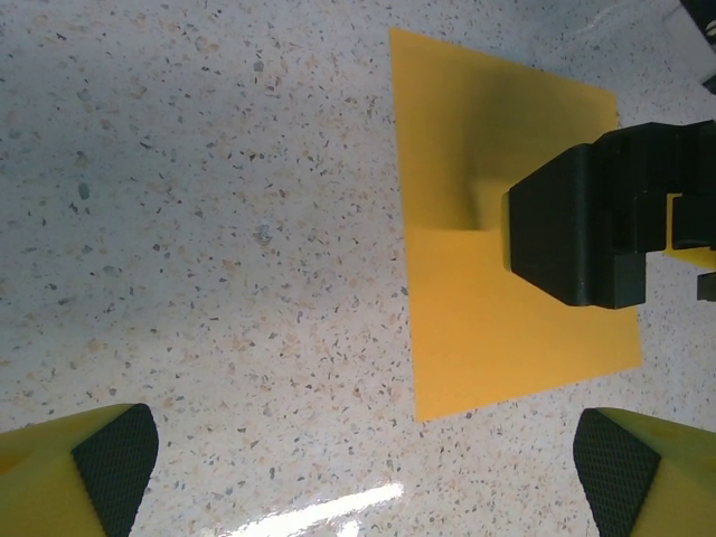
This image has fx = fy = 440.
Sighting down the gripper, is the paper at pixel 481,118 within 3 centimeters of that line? No
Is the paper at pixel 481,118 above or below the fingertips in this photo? Above
